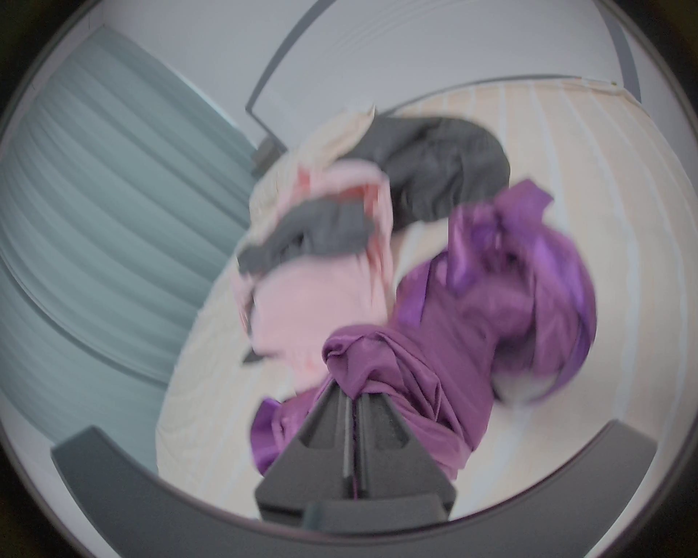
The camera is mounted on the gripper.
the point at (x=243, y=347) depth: 34 centimetres
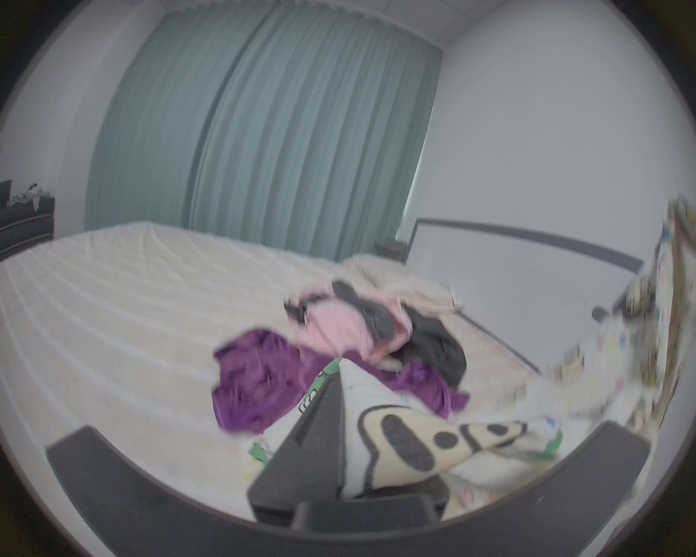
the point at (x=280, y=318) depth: 44 centimetres
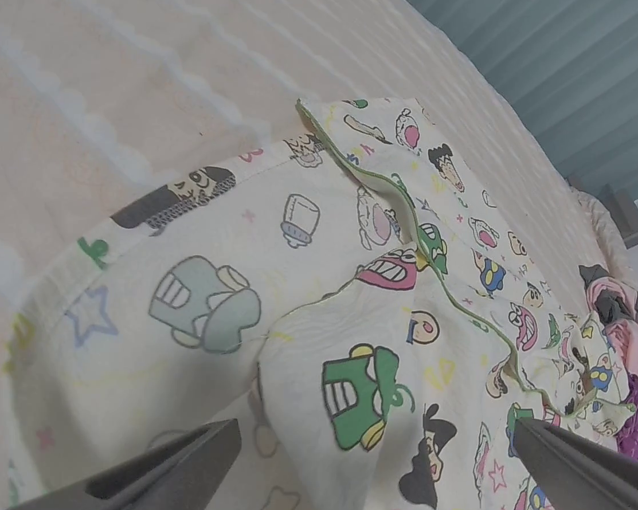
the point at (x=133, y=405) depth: 9 centimetres
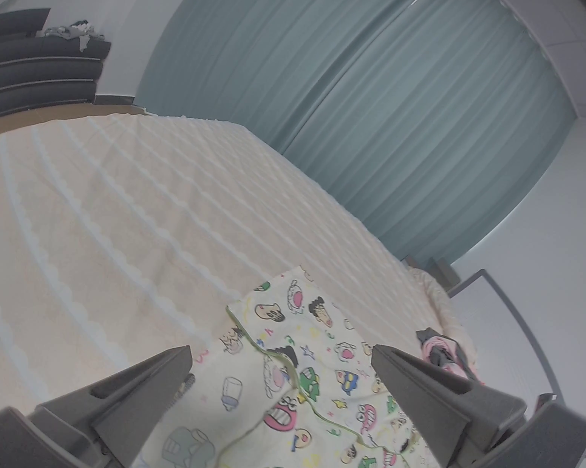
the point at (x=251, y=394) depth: 17 centimetres
